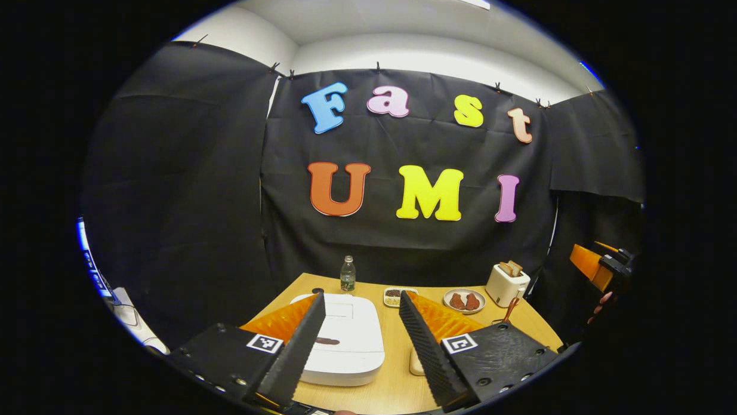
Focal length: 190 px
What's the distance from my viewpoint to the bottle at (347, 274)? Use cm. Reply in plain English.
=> Looking through the camera, the bottle at (347, 274) is about 65.7 cm away.
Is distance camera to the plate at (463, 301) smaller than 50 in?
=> Yes.
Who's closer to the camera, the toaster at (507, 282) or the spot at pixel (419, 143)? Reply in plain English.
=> The nearer to the camera, of the toaster at (507, 282) and the spot at pixel (419, 143), is the toaster at (507, 282).
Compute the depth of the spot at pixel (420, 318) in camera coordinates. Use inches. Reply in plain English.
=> Seen from the camera, the spot at pixel (420, 318) lies at a depth of 3.7 in.
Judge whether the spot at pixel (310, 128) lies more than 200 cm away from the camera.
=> No.
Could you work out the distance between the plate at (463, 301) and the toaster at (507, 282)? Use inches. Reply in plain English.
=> The real-world distance between the plate at (463, 301) and the toaster at (507, 282) is approximately 7.8 in.
